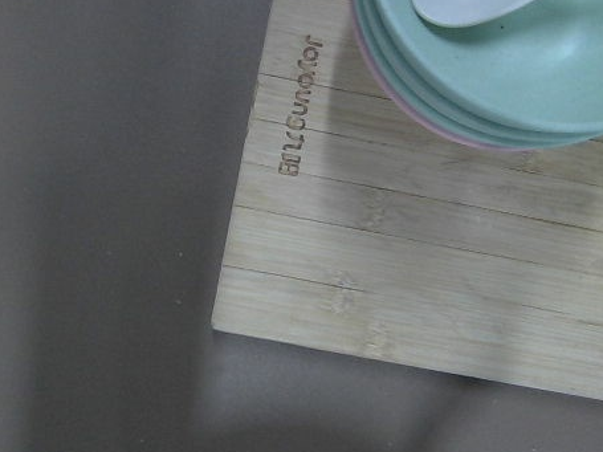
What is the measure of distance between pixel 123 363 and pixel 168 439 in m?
0.047

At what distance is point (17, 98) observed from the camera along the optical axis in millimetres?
318

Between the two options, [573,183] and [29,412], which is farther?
[29,412]

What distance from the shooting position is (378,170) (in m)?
0.308

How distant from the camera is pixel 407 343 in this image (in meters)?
0.317

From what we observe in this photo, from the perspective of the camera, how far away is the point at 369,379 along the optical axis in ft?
1.086

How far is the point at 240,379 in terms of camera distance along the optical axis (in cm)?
33.1

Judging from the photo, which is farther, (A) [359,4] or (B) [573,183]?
(B) [573,183]

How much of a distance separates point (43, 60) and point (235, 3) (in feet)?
0.341

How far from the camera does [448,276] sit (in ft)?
1.030

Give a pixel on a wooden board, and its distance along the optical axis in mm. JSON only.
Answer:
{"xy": [418, 261], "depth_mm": 313}

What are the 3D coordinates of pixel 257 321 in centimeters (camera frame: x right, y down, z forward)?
(-2.2, 4.8, 31.5)

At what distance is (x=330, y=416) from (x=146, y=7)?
0.775ft

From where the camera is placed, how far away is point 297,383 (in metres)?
0.331

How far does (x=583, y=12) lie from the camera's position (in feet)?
0.821

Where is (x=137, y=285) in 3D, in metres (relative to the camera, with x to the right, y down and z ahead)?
(-0.086, 0.031, 0.326)

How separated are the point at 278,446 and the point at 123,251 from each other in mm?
132

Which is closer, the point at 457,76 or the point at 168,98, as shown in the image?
the point at 457,76
